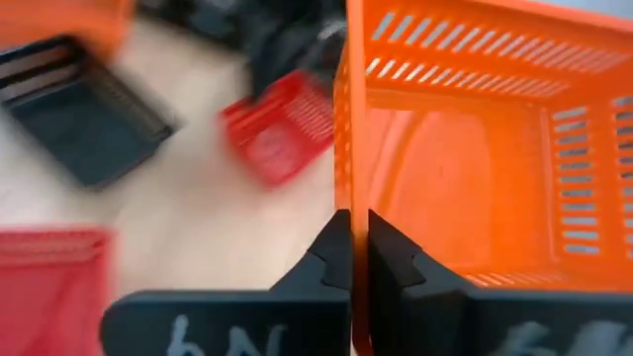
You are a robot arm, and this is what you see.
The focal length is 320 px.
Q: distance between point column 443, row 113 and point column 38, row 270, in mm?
345 mm
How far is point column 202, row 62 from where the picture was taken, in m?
0.472 m
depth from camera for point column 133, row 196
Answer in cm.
33.6 cm
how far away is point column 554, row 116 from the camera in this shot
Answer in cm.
21.0 cm
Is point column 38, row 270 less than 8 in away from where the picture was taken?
no
